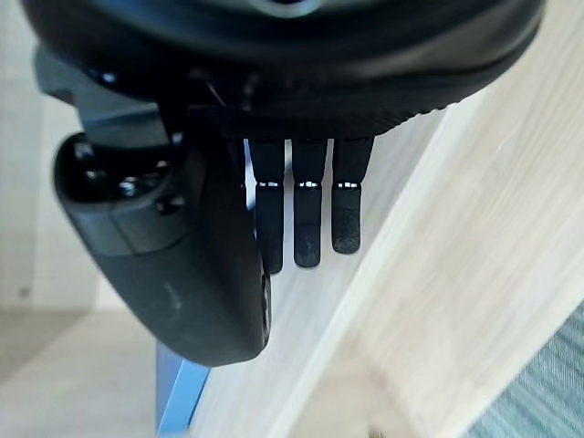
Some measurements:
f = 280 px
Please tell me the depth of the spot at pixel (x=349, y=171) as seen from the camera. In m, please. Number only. 0.119
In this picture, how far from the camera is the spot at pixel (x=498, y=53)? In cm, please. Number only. 5.2
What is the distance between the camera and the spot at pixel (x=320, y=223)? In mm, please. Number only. 135
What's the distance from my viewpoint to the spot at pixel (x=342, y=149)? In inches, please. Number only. 4.6
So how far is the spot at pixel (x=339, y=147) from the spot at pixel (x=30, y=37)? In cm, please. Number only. 39.3
